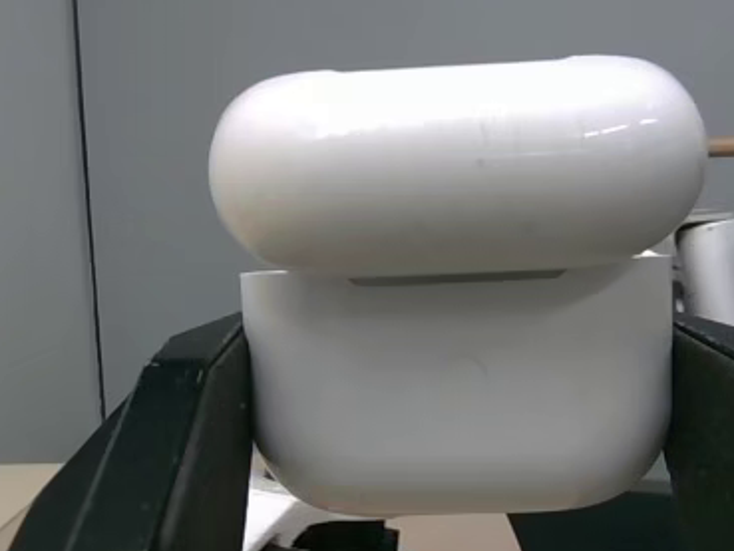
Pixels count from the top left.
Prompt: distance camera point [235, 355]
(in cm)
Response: 9.0 centimeters

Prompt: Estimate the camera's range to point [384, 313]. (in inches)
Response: 3.5 inches

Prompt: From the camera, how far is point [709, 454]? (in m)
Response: 0.081 meters

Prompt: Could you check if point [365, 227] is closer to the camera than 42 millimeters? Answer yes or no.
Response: no

